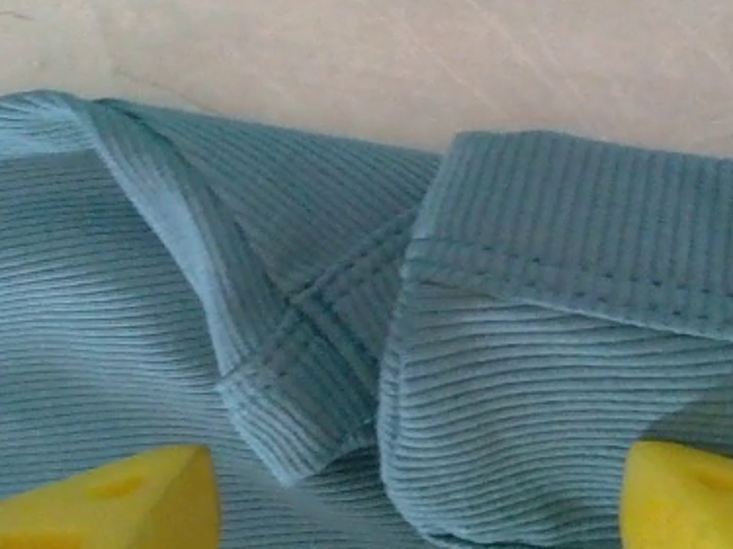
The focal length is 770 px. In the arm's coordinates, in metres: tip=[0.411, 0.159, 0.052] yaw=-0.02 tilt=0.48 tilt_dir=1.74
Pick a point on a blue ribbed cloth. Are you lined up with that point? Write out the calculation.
Blue ribbed cloth: pixel (421, 350)
Going straight down, the gripper lands at: (418, 480)
Error right in the image ≈ 0.001 m
Error up in the image ≈ 0.017 m
Image right, in the arm's axes = (cos(yaw), sin(yaw)) = (cos(-0.02), sin(-0.02)) = (1.000, -0.020)
Image up, in the arm's axes = (-sin(yaw), cos(yaw)) = (0.020, 1.000)
Move = error right * image right + error up * image up = 0.001 * (1.000, -0.020) + 0.017 * (0.020, 1.000) = (0.001, 0.017) m
New position = tip + move = (0.411, 0.159) + (0.001, 0.017) = (0.412, 0.176) m
Length of the move = sqrt(0.001^2 + 0.017^2) = 0.017 m
Lined up (within 0.02 m)? 0.017 < 0.02, so yes
